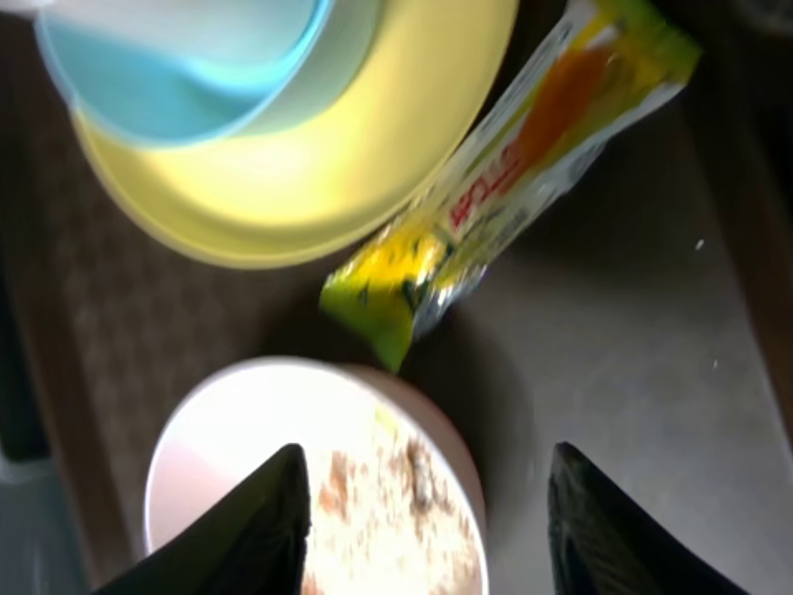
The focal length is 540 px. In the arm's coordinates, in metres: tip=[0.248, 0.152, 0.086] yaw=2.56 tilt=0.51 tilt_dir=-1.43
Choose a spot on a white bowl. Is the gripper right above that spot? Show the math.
White bowl: at (280, 402)
Where the gripper would land: (517, 384)
Offset right in the picture ~ -0.079 m
Offset up in the picture ~ -0.008 m
Picture right, in the arm's axes = (cos(yaw), sin(yaw)) = (cos(2.56), sin(2.56)) = (-0.836, 0.549)
Picture up, in the arm's axes = (-sin(yaw), cos(yaw)) = (-0.549, -0.836)
Move = offset right * picture right + offset up * picture up = -0.079 * (-0.836, 0.549) + (-0.008) * (-0.549, -0.836) = (0.070, -0.037) m
Goal = tip + move = (0.248, 0.152) + (0.070, -0.037) = (0.318, 0.115) m
Distance to move = sqrt(0.070**2 + (-0.037)**2) = 0.079 m
Lined up (within 0.02 m)? 0.079 >= 0.02, so no
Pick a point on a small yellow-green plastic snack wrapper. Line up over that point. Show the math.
Small yellow-green plastic snack wrapper: at (610, 66)
Where the gripper would land: (517, 384)
Offset right in the picture ~ 0.028 m
Offset up in the picture ~ 0.097 m
Picture right, in the arm's axes = (cos(yaw), sin(yaw)) = (cos(2.56), sin(2.56)) = (-0.836, 0.549)
Picture up, in the arm's axes = (-sin(yaw), cos(yaw)) = (-0.549, -0.836)
Move = offset right * picture right + offset up * picture up = 0.028 * (-0.836, 0.549) + 0.097 * (-0.549, -0.836) = (-0.077, -0.066) m
Goal = tip + move = (0.248, 0.152) + (-0.077, -0.066) = (0.171, 0.086) m
Distance to move = sqrt((-0.077)**2 + (-0.066)**2) = 0.101 m
Lined up before the move (within 0.02 m)? 0.101 >= 0.02, so no
